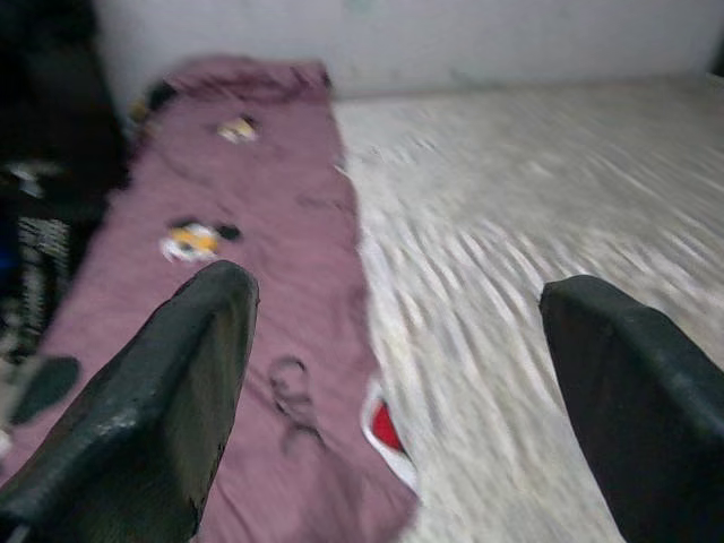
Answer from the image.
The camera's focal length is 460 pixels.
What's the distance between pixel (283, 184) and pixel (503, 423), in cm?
59.2
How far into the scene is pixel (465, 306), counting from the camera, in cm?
63.7
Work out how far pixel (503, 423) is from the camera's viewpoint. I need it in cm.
49.2
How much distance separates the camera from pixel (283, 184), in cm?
88.5
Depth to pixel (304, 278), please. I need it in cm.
64.5
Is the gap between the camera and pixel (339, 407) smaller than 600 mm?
yes
